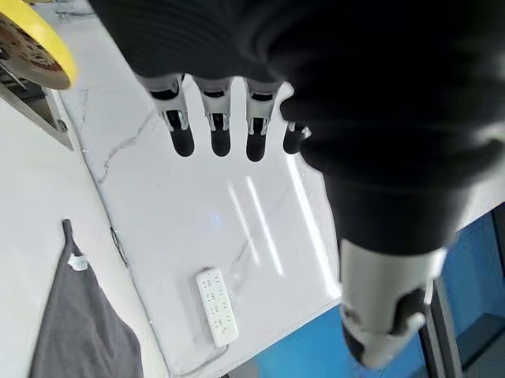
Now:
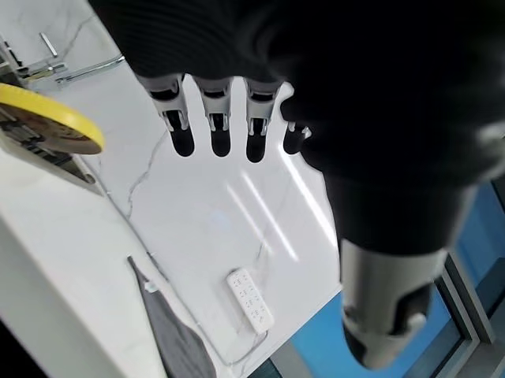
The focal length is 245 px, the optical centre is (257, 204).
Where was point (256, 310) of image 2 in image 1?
[221, 319]
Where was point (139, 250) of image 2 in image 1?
[101, 222]
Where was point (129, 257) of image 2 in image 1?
[65, 221]
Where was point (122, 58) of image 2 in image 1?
hidden
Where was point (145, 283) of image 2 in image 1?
[72, 257]
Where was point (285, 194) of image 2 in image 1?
[281, 198]
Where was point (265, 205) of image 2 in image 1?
[257, 205]
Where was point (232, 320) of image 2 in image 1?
[191, 324]
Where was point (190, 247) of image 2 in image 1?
[162, 233]
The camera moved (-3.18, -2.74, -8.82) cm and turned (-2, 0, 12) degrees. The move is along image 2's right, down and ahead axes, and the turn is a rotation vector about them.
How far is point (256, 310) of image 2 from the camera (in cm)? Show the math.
In image 1: (221, 319)
Lens distortion: small
Without the rotation = (221, 319) rotated by (2, 0, -12) degrees = (245, 314)
Disparity in x = 245 − 256 = -11 px
Pixels from centre = 245 − 257 = -12 px
Depth = (focal length × move right − pixels from centre × move ahead) / disparity = (245 × (-3.18) − (-12) × (-8.82)) / (-11) = (-779.1 − 105.84) / (-11) = -884.94 / (-11) = 80.4 cm
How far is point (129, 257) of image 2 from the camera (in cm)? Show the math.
In image 1: (65, 221)
Lens distortion: small
Without the rotation = (65, 221) rotated by (2, 0, -12) degrees = (73, 252)
Disparity in x = 73 − 129 = -56 px
Pixels from centre = 73 − 257 = -184 px
Depth = (focal length × move right − pixels from centre × move ahead) / disparity = (245 × (-3.18) − (-184) × (-8.82)) / (-56) = (-779.1 − 1622.88) / (-56) = -2401.98 / (-56) = 42.9 cm
